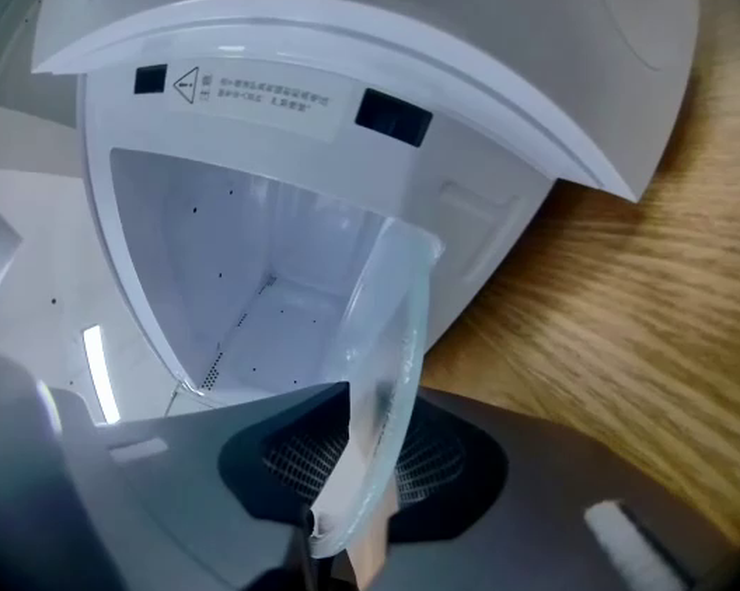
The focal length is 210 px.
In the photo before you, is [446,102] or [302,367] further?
[302,367]

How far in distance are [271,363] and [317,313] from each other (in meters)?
0.14

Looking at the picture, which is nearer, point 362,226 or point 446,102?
point 446,102

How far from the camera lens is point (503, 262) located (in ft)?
0.35

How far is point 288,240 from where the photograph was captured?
1.208ft

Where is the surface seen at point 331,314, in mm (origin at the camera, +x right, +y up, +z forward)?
(-77, -38, 421)

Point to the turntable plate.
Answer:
[387,348]

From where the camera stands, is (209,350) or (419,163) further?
(209,350)

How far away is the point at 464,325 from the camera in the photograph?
12.9cm

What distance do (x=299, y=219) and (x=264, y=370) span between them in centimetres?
25.2

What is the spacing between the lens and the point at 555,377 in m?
0.06

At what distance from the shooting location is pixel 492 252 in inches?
3.18

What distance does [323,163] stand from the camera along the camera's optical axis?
6.3 cm

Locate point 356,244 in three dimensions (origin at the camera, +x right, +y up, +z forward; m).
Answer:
(-0.024, 0.093, 0.377)

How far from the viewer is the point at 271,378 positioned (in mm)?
289

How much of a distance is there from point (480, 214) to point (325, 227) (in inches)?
12.64

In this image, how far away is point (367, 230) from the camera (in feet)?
1.16

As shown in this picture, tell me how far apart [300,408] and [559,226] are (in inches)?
5.22
